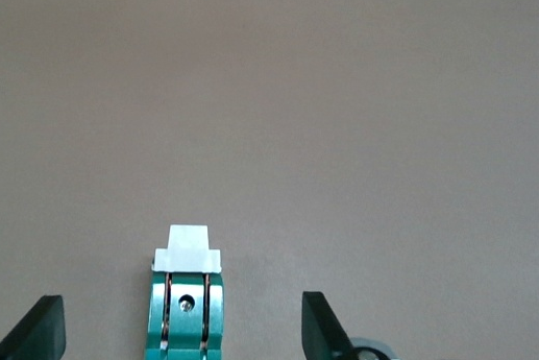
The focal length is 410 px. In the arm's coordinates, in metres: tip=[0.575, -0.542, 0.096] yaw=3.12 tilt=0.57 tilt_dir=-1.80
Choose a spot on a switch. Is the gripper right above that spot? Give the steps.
Switch: at (187, 325)
Where the gripper would land: (178, 314)
Offset right in the image ~ 0.004 m
Offset up in the image ~ -0.005 m
Image right, in the arm's axes = (cos(yaw), sin(yaw)) = (cos(3.12), sin(3.12)) = (-1.000, 0.022)
Image up, in the arm's axes = (-sin(yaw), cos(yaw)) = (-0.022, -1.000)
Move = offset right * image right + offset up * image up = 0.004 * (-1.000, 0.022) + (-0.005) * (-0.022, -1.000) = (-0.004, 0.005) m
Goal = tip + move = (0.575, -0.542) + (-0.004, 0.005) = (0.571, -0.537) m
Distance to move = sqrt((-0.004)**2 + 0.005**2) = 0.006 m
Lined up (within 0.02 m)? 0.006 < 0.02, so yes
